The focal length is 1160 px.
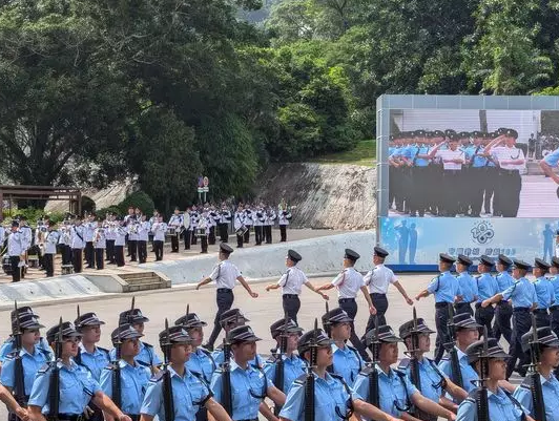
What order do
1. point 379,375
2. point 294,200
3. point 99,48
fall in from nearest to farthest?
point 379,375 → point 99,48 → point 294,200

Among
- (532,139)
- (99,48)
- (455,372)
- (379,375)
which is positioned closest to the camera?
(379,375)

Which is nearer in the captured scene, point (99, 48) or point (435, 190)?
point (435, 190)

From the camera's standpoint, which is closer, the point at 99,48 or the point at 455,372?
the point at 455,372

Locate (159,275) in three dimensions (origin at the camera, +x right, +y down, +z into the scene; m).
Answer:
(-3.52, 1.91, 33.88)

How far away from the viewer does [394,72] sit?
6372cm

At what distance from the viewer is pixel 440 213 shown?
34952mm

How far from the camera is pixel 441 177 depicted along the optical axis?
34866 mm

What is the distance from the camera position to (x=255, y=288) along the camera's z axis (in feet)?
110

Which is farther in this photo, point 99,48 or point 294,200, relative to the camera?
point 294,200

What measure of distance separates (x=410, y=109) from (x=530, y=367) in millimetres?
27629

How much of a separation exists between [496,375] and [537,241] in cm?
2801

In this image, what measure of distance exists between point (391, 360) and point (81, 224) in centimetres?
2785

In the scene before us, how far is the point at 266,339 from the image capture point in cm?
2140

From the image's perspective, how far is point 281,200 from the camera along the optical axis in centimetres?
5814

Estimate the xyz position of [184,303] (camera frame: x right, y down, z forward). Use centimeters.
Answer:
(-234, 230, 2845)

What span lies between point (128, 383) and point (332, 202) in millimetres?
47175

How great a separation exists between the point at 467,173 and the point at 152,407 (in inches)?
1088

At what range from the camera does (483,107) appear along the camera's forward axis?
114ft

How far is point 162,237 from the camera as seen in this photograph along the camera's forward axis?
37.6 meters

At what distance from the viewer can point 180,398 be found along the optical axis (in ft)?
26.7

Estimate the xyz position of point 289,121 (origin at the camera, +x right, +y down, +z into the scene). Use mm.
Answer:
(511, -4523, 58867)

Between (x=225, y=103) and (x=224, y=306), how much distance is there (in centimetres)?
3072
